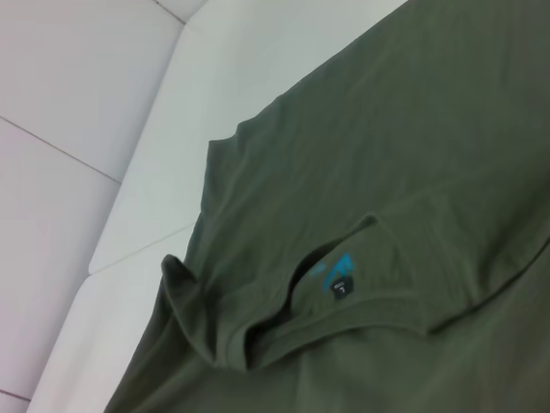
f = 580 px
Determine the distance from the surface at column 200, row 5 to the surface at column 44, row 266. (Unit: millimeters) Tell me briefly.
605 millimetres or so.
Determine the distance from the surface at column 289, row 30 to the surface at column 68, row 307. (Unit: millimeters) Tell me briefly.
558 millimetres or so.
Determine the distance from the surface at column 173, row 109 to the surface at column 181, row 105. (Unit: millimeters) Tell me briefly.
40 millimetres or so.
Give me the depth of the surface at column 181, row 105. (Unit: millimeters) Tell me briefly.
Somewhere near 984 millimetres.
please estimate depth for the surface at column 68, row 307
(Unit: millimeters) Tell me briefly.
Roughly 951 millimetres from the viewpoint.
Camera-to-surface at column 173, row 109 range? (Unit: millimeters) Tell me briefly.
About 1018 millimetres from the camera.
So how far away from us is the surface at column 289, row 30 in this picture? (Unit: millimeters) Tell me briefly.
Close to 754 millimetres.
